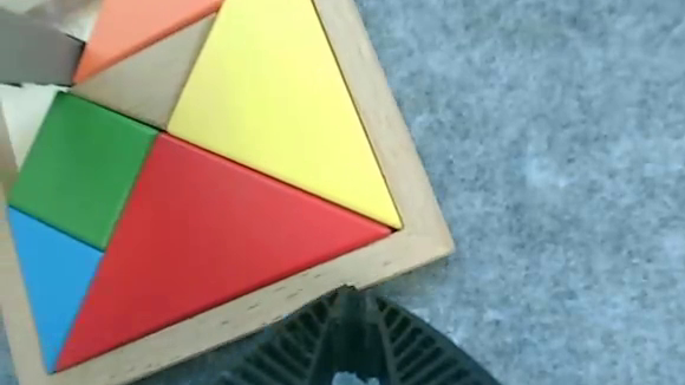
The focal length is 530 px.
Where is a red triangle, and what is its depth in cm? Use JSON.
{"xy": [210, 230], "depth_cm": 13.6}
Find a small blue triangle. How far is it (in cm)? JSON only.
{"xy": [59, 265], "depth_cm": 14.2}
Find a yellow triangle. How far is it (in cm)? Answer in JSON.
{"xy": [266, 103], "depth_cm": 13.8}
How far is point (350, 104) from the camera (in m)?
0.136
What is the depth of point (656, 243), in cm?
12.7
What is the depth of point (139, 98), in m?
0.144
